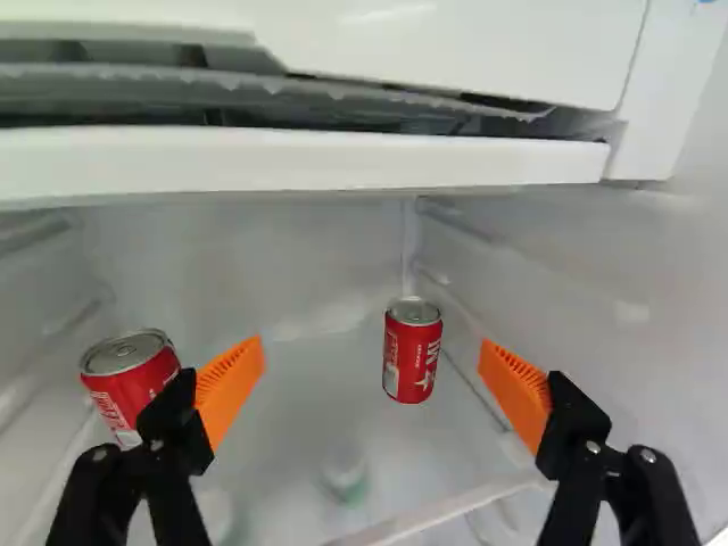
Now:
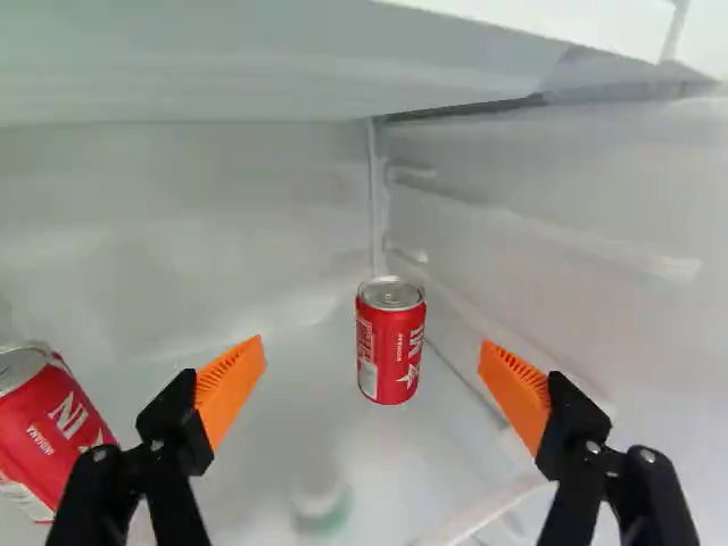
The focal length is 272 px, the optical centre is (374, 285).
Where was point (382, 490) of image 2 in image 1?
[397, 472]
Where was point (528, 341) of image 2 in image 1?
[527, 359]
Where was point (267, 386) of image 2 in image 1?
[307, 379]
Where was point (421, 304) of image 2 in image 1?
[439, 321]
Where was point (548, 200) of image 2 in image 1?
[544, 247]
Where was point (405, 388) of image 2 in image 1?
[422, 390]
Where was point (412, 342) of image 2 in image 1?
[429, 353]
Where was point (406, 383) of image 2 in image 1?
[423, 387]
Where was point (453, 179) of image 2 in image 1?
[472, 218]
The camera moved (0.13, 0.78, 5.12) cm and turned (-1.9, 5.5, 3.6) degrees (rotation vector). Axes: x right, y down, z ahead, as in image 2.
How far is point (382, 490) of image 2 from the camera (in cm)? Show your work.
Same point in image 1: (397, 472)
Lens distortion: small
With the camera's turn undone = (397, 472) rotated by (1.9, -5.5, -3.6) degrees = (382, 457)
Shift in y = 457 − 490 = -33 px
Pixels from centre = 457 − 285 = 172 px
Depth = (focal length × move down − pixels from centre × move ahead) ÷ shift = (272 × 0.78 − 172 × 5.12) ÷ (-33) = (212.16 − 880.64) ÷ (-33) = -668.48 ÷ (-33) = 20.3 cm
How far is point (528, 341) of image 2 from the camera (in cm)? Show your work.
Same point in image 1: (527, 359)
Lens distortion: small
With the camera's turn undone = (527, 359) rotated by (1.9, -5.5, -3.6) degrees = (497, 338)
Shift in x = 497 − 528 = -31 px
Pixels from centre = 497 − 374 = 123 px
Depth = (focal length × move right − pixels from centre × move ahead) ÷ shift = (272 × 0.13 − 123 × 5.12) ÷ (-31) = (35.36 − 629.76) ÷ (-31) = -594.4 ÷ (-31) = 19.2 cm
